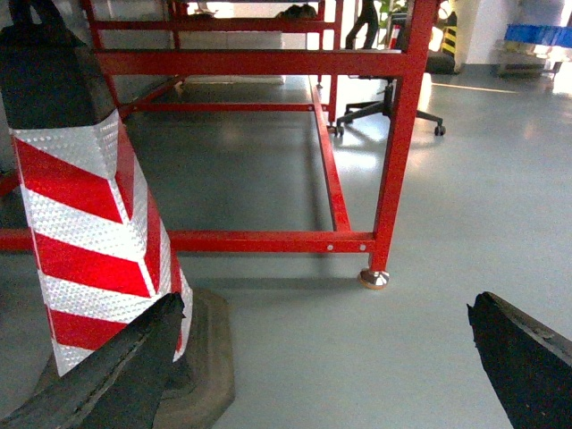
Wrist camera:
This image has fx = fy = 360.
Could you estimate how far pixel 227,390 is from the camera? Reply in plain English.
It's 66.1 cm away.
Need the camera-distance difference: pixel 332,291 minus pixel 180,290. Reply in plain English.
Roughly 23.6 cm farther from the camera.
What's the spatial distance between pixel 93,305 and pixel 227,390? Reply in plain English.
Straight line: 28.6 cm.
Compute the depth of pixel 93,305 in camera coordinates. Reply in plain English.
That's 53.9 cm.
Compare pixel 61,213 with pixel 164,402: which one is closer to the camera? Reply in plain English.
pixel 61,213
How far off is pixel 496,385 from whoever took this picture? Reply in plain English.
About 9.0 cm.
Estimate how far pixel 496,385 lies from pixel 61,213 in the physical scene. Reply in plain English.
Approximately 53.1 cm.
